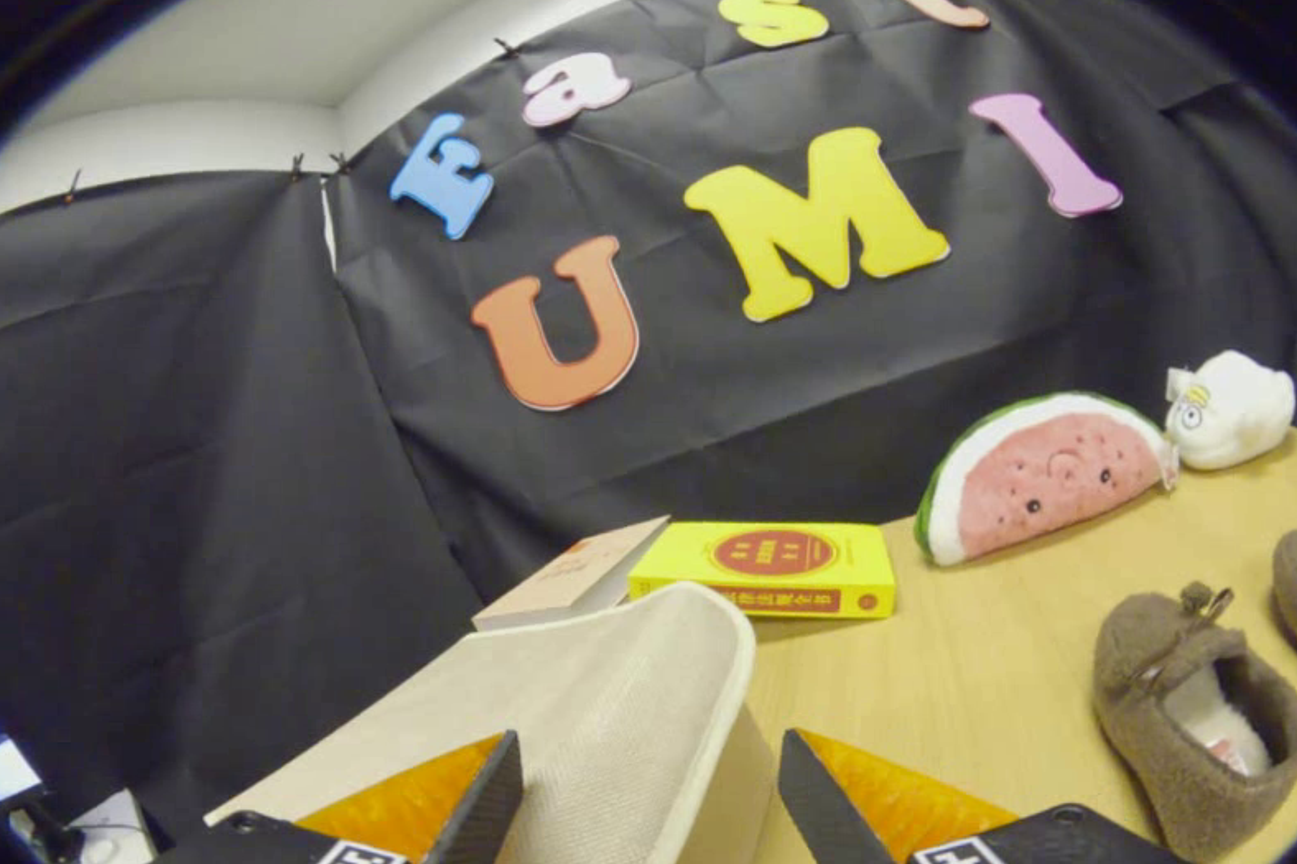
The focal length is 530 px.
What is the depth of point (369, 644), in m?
0.877
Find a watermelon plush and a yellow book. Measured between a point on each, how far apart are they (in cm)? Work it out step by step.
Watermelon plush: pixel (1064, 453), depth ≈ 41.9 cm
Yellow book: pixel (807, 571), depth ≈ 50.2 cm
Offset in the image plane ≈ 29.4 cm
Depth offset = 50.2 − 41.9 = 8.3 cm
Total distance = √(offset in the image plane² + depth offset²) = √(29.4² + 8.3²) = 30.5 cm
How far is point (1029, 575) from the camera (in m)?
0.421
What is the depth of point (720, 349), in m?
0.827
